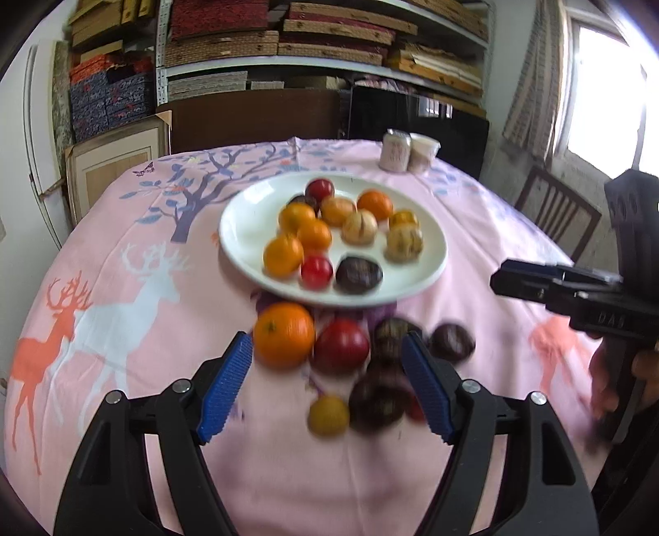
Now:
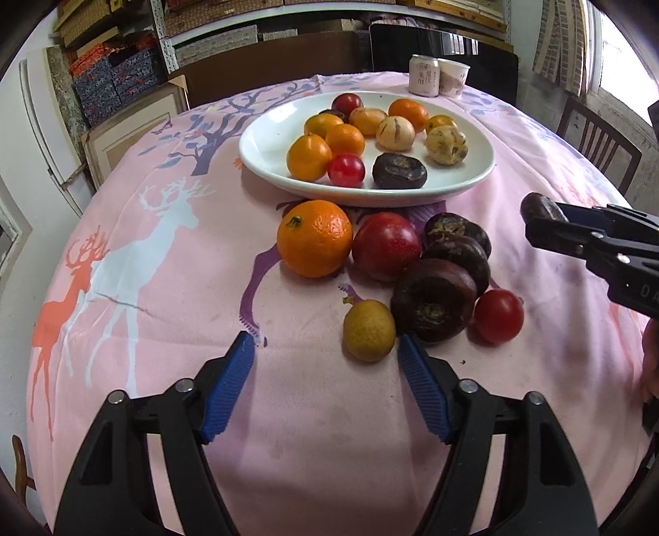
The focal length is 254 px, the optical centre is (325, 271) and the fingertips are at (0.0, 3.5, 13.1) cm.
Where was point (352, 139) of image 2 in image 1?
[321, 237]
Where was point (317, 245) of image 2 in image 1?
[287, 348]
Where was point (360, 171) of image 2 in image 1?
[327, 274]
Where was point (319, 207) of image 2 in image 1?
[290, 314]
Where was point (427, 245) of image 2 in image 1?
[375, 348]
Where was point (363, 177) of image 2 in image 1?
[328, 280]
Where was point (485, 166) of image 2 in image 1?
[436, 266]
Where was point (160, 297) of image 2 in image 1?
[148, 366]
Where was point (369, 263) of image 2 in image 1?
[327, 361]
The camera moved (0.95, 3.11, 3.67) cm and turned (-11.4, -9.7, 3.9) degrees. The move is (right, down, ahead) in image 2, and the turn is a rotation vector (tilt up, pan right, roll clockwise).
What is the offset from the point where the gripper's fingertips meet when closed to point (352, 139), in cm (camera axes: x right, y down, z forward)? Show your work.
In image 1: (321, 237)
Lens distortion: too large to triangulate
Estimated depth ≈ 19.7 cm
Right of the camera ≈ 2.3 cm
Down from the camera ≈ -11.4 cm
Offset = (right, down, depth) − fingertips = (2.3, -11.4, 19.7) − (0.0, 3.5, 13.1) = (2.3, -14.9, 6.6) cm
Between the fingers? no
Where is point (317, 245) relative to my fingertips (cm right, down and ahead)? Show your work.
In image 1: (287, 348)
Lens distortion: small
Corrected for the turn = (287, 348) rotated by (11.4, 9.7, -3.9) degrees = (334, 296)
Parallax in y = 296 − 245 = 51 px
Pixels from centre = 296 − 271 = 25 px
Depth = (focal length × move down − pixels from centre × move ahead) / parallax = (254 × 3.11 − 25 × 3.67) / 51 = (789.94 − 91.75) / 51 = 698.19 / 51 = 13.7 cm
Right of the camera = (x − centre x) × depth / focal length = (317 − 325) × 13.7 / 254 = -0.4 cm
Down from the camera = (y − centre y) × depth / focal length = (245 − 271) × 13.7 / 254 = -1.4 cm
Offset = (right, down, depth) − fingertips = (-0.4, -1.4, 13.7) − (0.0, 3.5, 13.1) = (-0.4, -4.9, 0.6) cm
Between the fingers? no
